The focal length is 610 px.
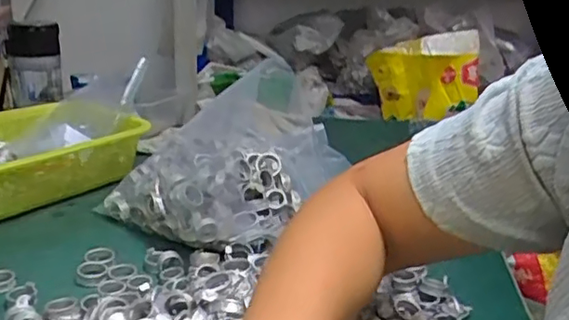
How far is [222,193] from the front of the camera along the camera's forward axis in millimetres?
597

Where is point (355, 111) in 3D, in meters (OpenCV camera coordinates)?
(0.232, -0.159, 1.972)

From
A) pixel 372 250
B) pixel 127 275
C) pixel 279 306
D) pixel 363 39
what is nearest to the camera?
pixel 279 306

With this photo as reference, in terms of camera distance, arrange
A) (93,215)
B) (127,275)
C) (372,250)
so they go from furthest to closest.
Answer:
(93,215) > (127,275) > (372,250)

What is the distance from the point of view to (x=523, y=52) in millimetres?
2053

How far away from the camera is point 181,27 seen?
0.933 m

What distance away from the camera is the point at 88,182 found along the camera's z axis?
0.745 m

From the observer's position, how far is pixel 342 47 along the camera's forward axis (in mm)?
2092

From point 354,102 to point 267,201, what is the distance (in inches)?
55.10

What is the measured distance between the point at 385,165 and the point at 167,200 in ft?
0.882

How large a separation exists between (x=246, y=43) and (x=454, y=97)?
0.761 m

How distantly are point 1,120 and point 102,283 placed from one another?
0.379 meters

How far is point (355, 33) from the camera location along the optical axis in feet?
6.854

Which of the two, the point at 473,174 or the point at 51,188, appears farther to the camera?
the point at 51,188

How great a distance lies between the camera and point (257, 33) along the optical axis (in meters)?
2.245

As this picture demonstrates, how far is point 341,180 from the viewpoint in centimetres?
40.2

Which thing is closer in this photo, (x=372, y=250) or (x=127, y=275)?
(x=372, y=250)

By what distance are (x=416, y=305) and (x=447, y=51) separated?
4.521 ft

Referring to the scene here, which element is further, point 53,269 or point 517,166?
point 53,269

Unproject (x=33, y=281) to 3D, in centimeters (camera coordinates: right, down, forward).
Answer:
(-22.4, 10.8, 54.1)

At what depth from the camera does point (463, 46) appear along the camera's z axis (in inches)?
69.21

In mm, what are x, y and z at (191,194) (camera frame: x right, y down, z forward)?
(-89, 33, 581)

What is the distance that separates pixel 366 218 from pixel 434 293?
0.173 metres
